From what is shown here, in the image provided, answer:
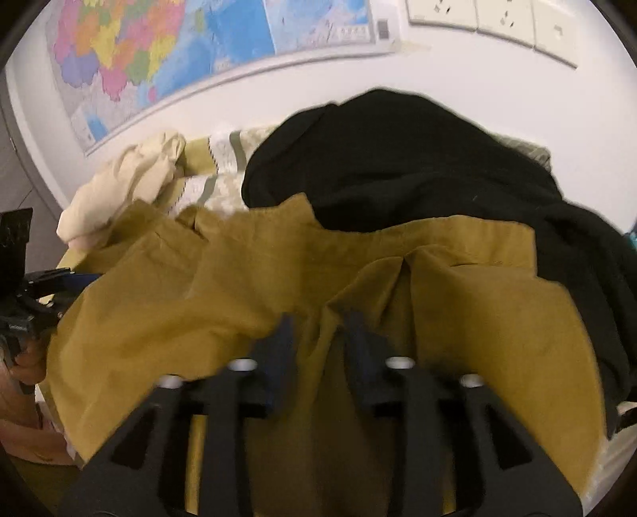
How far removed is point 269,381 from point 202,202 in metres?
0.303

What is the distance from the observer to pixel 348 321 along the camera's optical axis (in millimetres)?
106

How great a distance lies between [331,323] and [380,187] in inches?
3.95

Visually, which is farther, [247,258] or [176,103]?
[176,103]

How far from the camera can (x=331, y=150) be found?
23.3 cm

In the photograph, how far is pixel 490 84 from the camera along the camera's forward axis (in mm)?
200

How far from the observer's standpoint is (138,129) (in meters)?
0.393

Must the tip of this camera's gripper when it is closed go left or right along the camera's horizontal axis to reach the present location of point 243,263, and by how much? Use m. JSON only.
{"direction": "left", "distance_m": 0.053}

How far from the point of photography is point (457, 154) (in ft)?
0.621

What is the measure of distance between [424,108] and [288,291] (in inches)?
10.00

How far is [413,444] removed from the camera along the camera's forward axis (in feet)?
0.146

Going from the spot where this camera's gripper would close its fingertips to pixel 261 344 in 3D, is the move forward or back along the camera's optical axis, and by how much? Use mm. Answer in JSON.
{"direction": "back", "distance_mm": 38}

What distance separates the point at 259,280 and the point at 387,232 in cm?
8.8

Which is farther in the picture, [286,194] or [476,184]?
[286,194]

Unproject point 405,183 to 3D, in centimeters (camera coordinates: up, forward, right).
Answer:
(5.1, 16.3, 6.1)

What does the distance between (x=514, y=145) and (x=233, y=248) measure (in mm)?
368

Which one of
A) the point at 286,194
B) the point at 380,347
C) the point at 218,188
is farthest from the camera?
the point at 218,188

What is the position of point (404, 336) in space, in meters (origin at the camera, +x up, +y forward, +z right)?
(-0.041, 0.117, 0.043)

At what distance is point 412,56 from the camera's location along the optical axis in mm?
214

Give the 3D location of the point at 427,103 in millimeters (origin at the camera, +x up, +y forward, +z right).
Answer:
(185, 237, 131)

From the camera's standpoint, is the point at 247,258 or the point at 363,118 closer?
the point at 247,258

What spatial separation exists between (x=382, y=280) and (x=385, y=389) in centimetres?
7.6

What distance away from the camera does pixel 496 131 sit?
24.6 cm

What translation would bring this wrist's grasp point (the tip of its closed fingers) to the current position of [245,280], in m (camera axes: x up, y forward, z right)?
(0.021, 0.024, -0.049)

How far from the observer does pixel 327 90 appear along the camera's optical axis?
28.4 centimetres

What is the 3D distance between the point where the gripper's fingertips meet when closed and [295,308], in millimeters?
23

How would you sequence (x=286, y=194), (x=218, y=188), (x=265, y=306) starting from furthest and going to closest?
(x=218, y=188) > (x=286, y=194) > (x=265, y=306)
